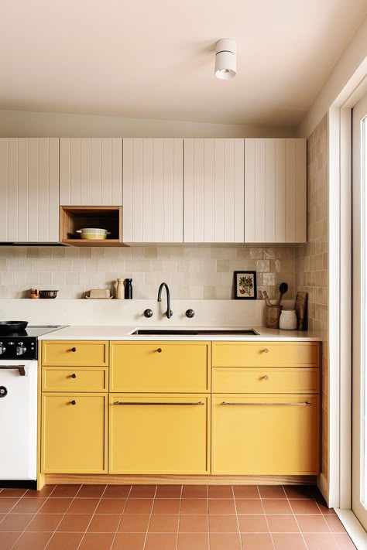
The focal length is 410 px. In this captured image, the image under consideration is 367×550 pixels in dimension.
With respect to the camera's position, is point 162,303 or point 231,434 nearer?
point 231,434

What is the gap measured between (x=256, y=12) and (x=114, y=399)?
7.27 feet

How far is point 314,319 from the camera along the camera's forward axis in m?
2.69

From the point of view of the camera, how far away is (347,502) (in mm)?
2311

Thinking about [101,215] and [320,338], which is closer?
[320,338]

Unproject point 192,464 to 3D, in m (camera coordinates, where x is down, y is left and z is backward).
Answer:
(1.17, -0.06, -2.51)

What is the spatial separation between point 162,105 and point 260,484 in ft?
8.63

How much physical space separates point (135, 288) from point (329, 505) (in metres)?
1.93

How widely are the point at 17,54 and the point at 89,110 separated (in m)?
0.79

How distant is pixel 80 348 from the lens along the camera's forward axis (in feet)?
8.32

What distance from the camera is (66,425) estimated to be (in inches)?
99.0

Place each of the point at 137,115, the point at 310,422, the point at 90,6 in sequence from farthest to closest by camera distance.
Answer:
1. the point at 137,115
2. the point at 310,422
3. the point at 90,6

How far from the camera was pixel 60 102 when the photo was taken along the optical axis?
292 centimetres

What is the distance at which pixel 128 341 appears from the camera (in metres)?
2.53

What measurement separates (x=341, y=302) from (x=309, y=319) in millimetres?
507

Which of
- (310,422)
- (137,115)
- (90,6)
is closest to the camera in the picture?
(90,6)

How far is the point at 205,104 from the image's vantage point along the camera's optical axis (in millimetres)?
2834

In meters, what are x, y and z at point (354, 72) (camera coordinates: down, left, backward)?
(-0.99, -0.83, -1.98)

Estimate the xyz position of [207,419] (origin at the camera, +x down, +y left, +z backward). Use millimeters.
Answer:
(898, -147, -2516)

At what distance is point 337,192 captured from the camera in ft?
7.76

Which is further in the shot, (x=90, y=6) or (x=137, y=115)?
(x=137, y=115)

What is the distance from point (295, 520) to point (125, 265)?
204 cm

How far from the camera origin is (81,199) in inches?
112
